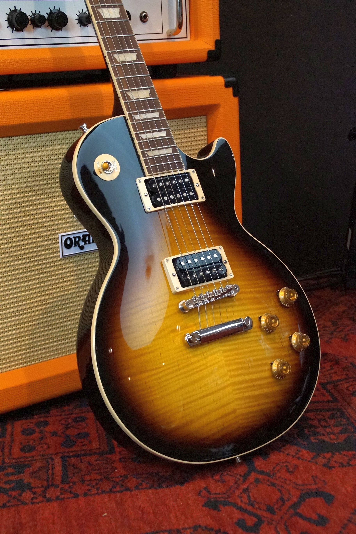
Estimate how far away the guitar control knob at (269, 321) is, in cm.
112.1
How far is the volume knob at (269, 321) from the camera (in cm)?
112.1
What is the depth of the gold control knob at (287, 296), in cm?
115.3
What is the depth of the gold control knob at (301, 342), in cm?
114.5
